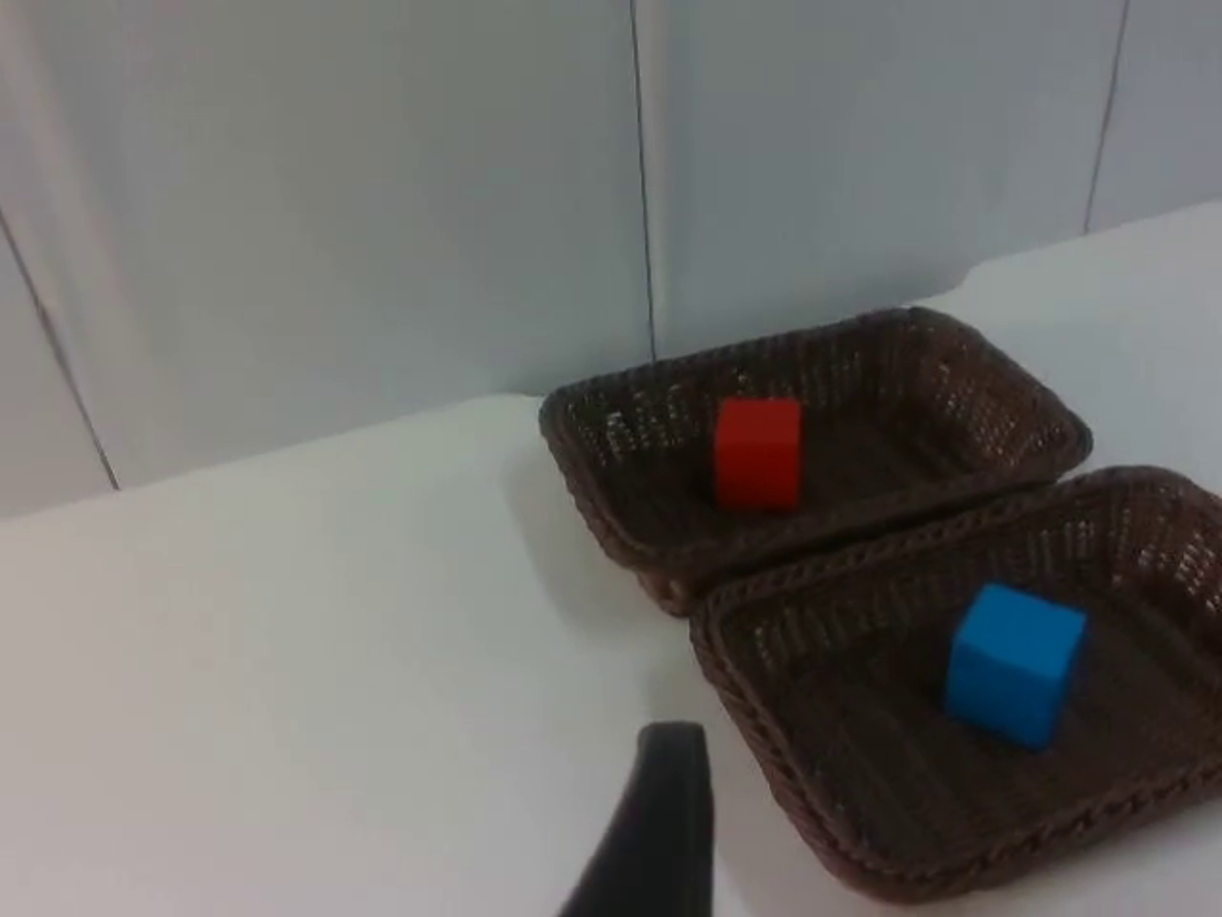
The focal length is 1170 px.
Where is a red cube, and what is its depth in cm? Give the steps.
Location: (760, 449)
Opposite edges: (758, 398), (758, 511)
Size in pixels = 511 − 398 = 113 px
Physical size ≈ 6.8 cm
Distance from the camera = focal length × physical size / size in pixels = 1170 × 6.8 / 113 = 70.4 cm
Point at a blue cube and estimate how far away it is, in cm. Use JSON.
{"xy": [1011, 663], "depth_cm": 54.4}
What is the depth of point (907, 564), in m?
0.614
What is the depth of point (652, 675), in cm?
63.5
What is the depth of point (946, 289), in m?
0.989
